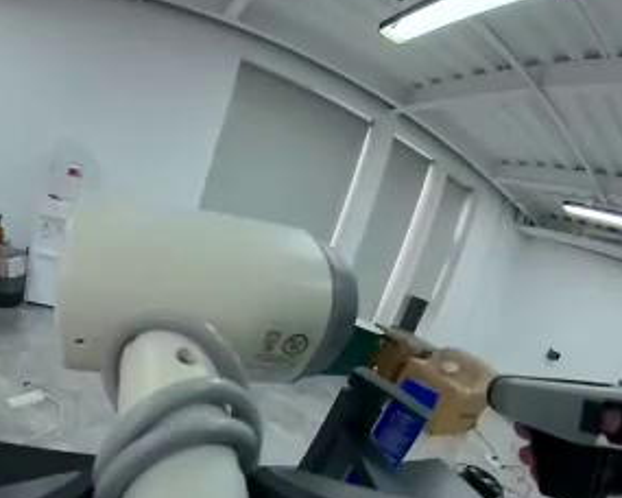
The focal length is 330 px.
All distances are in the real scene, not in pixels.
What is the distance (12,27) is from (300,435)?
350.2cm

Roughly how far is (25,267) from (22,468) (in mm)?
2193

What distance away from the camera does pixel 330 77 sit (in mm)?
3152

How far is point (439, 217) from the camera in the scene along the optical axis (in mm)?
4188

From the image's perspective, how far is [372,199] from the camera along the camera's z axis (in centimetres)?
352.3

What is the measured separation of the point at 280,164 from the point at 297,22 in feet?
3.936

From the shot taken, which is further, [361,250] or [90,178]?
[361,250]

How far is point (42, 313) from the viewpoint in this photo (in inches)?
67.09

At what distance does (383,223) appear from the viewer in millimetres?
3723

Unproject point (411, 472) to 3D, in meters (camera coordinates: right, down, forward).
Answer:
(0.192, 0.350, 0.497)

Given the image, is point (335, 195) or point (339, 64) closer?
point (339, 64)

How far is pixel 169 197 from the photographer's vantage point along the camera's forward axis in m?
2.489

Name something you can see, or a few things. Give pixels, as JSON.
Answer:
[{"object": "grey cord", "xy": [175, 433]}]

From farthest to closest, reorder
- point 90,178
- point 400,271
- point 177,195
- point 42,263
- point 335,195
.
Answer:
point 400,271 → point 335,195 → point 177,195 → point 90,178 → point 42,263

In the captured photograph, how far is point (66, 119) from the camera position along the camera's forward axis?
1966 mm

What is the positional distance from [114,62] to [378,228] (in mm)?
2884

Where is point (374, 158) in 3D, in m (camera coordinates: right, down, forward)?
(0.643, -0.891, 3.500)

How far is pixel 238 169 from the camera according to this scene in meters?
2.836
